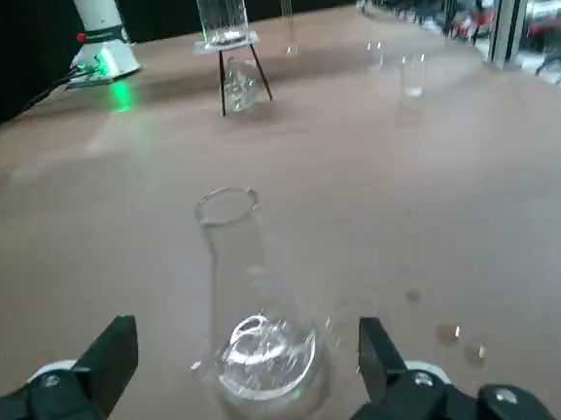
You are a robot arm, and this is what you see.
how far till the fingertips are even with the conical flask @ column 266, row 370
Reply in plain English.
Answer: Around 4.4 inches to go.
By how much, and which way, is the conical flask @ column 266, row 370 off to the side of the gripper? Reply in plain English.
Answer: Approximately 0.2 inches to the right.
wrist cam: the conical flask @ column 266, row 370 above or below the jaws' center line, how far
Reply in plain English.
Answer: 3.7 inches down in the tool frame.
